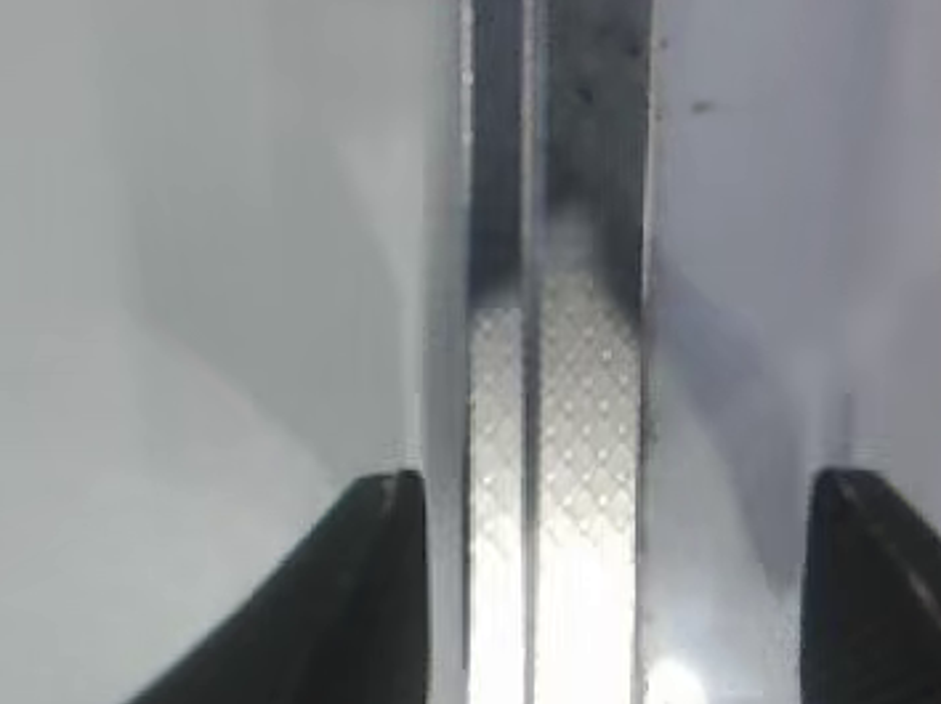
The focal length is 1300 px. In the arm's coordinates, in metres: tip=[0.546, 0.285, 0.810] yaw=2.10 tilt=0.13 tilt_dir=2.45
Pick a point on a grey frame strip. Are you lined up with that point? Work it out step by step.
Grey frame strip: at (554, 506)
Spot straight below the gripper: (611, 537)
Error right in the picture ≈ -0.006 m
Error up in the picture ≈ 0.004 m
Picture right, in the arm's axes = (cos(yaw), sin(yaw)) = (cos(2.10), sin(2.10)) = (-0.505, 0.863)
Picture up, in the arm's axes = (-sin(yaw), cos(yaw)) = (-0.863, -0.505)
Move = error right × picture right + error up × picture up = -0.006 × (-0.505, 0.863) + 0.004 × (-0.863, -0.505) = (0.000, -0.007) m
Goal = tip + move = (0.546, 0.285) + (0.000, -0.007) = (0.546, 0.278) m
Distance to move = √(0.000² + (-0.007)²) = 0.007 m
Lined up (within 0.02 m)? 0.007 < 0.02, so yes
